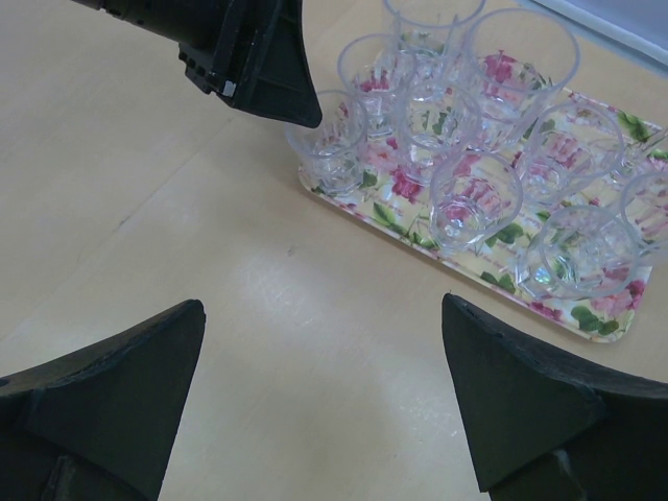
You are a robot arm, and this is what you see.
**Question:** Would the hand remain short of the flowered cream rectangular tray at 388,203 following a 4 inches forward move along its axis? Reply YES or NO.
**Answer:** YES

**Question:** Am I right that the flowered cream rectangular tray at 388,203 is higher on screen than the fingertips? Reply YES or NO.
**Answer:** YES

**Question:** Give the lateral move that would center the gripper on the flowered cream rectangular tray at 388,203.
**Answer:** 5.3 centimeters right

